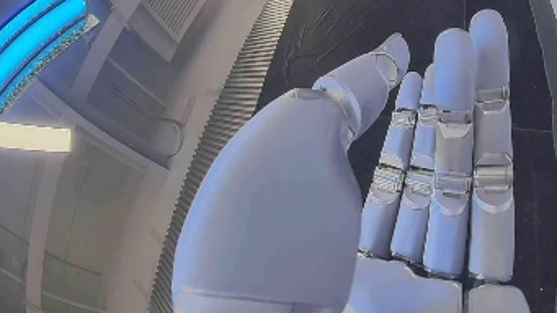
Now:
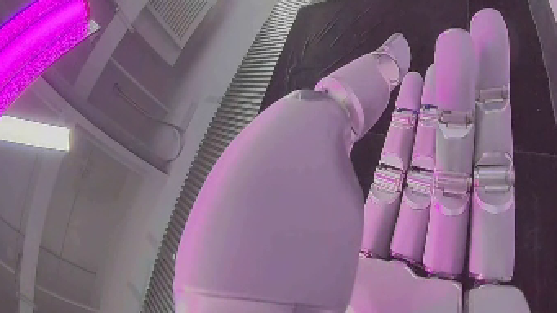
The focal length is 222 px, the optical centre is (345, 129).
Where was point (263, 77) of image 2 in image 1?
[261, 67]
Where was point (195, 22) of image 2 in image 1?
[190, 16]
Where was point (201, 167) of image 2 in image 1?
[202, 159]
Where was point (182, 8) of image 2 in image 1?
[177, 3]
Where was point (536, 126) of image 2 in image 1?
[533, 103]
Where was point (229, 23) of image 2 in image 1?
[225, 15]
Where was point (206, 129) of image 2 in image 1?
[206, 122]
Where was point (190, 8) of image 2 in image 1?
[185, 3]
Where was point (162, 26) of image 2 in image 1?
[158, 23]
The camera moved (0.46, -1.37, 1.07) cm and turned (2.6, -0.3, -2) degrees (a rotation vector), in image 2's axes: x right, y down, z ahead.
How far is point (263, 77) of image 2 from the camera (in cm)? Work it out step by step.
Same point in image 1: (261, 67)
Lens distortion: too large to triangulate
Depth by eye ≈ 128.3 cm
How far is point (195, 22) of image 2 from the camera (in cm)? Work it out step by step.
Same point in image 1: (190, 16)
Lens distortion: too large to triangulate
Depth by eye ≈ 167.7 cm
